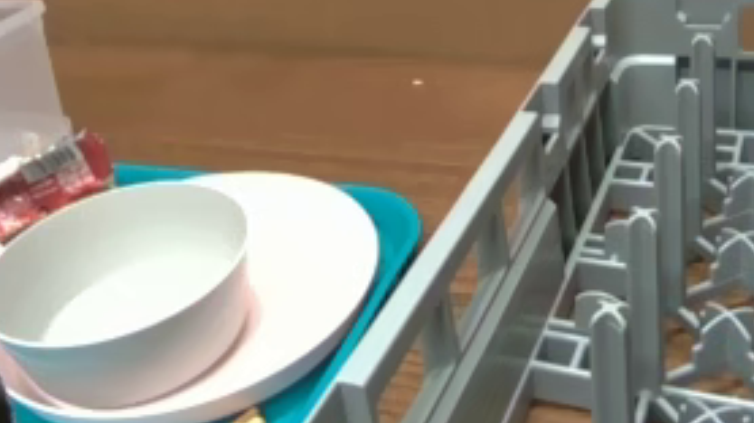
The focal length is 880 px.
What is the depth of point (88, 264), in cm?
43.3
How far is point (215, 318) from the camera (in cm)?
36.4
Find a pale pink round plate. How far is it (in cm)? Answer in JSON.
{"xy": [310, 226], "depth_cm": 45.5}
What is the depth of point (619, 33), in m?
0.479
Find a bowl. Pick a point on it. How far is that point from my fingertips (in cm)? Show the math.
Where the fingertips would meet: at (429, 420), depth ~ 9.5 cm
Bowl: at (109, 294), depth ~ 43.2 cm
Forward = object depth - fingertip depth = 43.2 - 9.5 = 33.7 cm
Right of the fingertips ~ -15.8 cm
Down from the fingertips ~ 6.2 cm
Straight-line distance = sqrt(forward**2 + right**2 + down**2) = sqrt(33.7**2 + (-15.8)**2 + 6.2**2) = 37.7 cm
